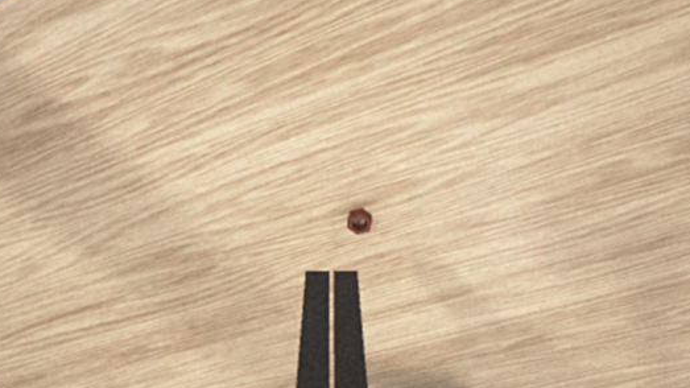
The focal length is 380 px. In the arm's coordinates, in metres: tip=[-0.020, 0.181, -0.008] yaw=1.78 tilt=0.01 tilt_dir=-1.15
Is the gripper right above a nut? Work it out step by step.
Nut: at (359, 215)
Where the gripper would land: (333, 166)
Error right in the image ~ 0.015 m
Error up in the image ~ -0.027 m
Image right, in the arm's axes = (cos(yaw), sin(yaw)) = (cos(1.78), sin(1.78)) = (-0.208, 0.978)
Image up, in the arm's axes = (-sin(yaw), cos(yaw)) = (-0.978, -0.208)
Move = error right * image right + error up * image up = 0.015 * (-0.208, 0.978) + (-0.027) * (-0.978, -0.208) = (0.023, 0.020) m
Target = tip + move = (-0.020, 0.181) + (0.023, 0.020) = (0.003, 0.201) m
Distance to move = sqrt(0.023**2 + 0.020**2) = 0.030 m
Lined up (within 0.02 m)? 0.030 >= 0.02, so no
